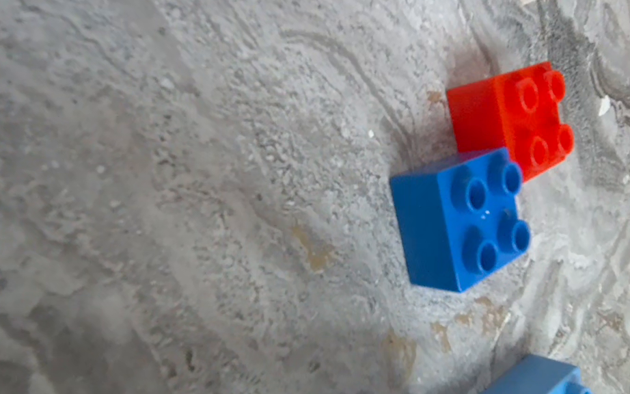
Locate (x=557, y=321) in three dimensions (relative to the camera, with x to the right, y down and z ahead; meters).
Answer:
(0.099, 0.048, 0.176)

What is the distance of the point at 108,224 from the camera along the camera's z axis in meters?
0.092

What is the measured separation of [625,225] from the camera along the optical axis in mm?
209

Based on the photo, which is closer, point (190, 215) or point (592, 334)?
point (190, 215)

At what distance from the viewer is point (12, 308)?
8.4cm

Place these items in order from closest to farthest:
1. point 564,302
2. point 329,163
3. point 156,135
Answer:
1. point 156,135
2. point 329,163
3. point 564,302

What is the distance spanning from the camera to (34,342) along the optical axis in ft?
0.281

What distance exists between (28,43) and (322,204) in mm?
66

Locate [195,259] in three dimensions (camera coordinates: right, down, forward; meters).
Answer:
(-0.025, 0.013, 0.101)

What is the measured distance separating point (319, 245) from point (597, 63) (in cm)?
16.4

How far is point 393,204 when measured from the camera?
13.1 centimetres

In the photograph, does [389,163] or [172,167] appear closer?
[172,167]

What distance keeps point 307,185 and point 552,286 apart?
11.9 centimetres

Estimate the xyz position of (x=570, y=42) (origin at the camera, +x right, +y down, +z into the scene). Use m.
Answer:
(0.108, -0.060, 0.185)

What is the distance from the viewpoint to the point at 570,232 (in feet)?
0.597

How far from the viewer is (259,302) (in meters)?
0.108

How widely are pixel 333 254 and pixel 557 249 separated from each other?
0.109 metres

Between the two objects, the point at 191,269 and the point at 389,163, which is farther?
the point at 389,163

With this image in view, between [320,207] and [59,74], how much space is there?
60mm

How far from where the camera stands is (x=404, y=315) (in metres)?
0.132

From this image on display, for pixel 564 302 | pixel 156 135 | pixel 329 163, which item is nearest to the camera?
pixel 156 135

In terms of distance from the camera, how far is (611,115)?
0.667ft

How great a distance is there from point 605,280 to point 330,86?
0.163 metres
